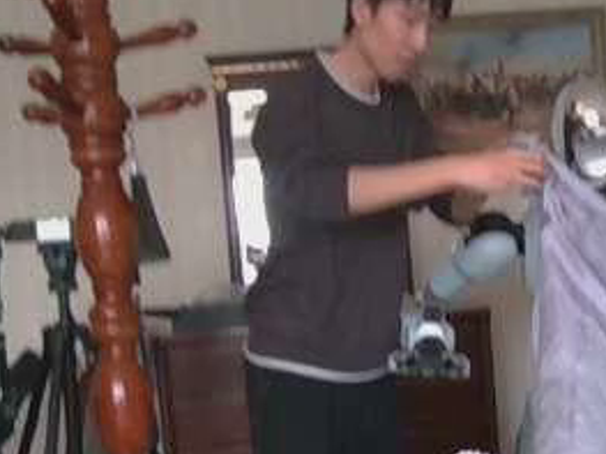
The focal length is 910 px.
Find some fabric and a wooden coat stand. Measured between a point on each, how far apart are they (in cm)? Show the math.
Fabric: pixel (328, 293), depth ≈ 172.5 cm
Wooden coat stand: pixel (81, 97), depth ≈ 120.1 cm
Offset in the image plane ≈ 38.8 cm
Depth offset = 172.5 − 120.1 = 52.4 cm
Distance = √(offset in the image plane² + depth offset²) = √(38.8² + 52.4²) = 65.2 cm
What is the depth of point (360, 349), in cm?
176.7
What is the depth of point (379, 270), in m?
1.78
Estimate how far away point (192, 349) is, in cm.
311.4
